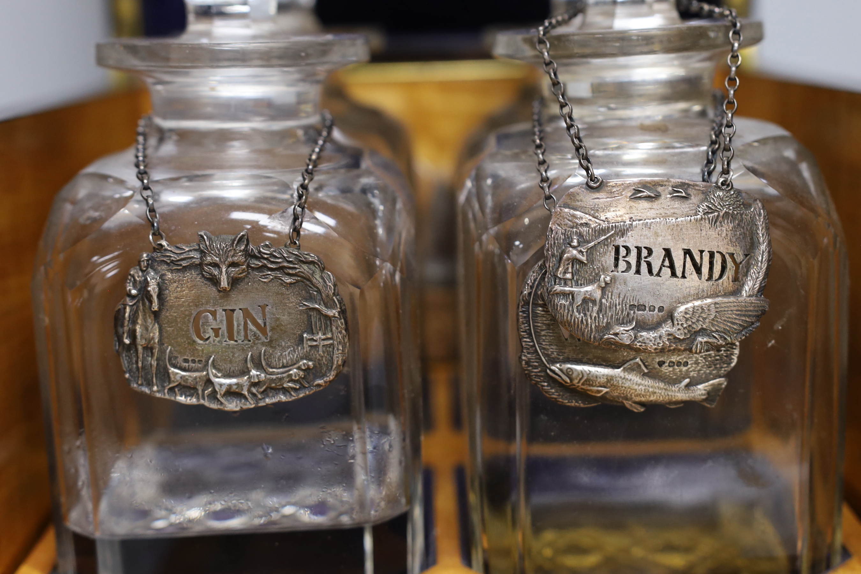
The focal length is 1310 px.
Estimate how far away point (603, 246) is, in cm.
27.2
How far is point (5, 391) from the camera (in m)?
0.32
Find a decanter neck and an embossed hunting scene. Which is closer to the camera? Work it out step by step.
Decanter neck: pixel (235, 97), depth ≈ 31.2 cm
Embossed hunting scene: pixel (230, 313), depth ≈ 28.0 cm
Comparison: 28.0 < 31.2
Closer to the camera: embossed hunting scene
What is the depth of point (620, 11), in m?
0.30
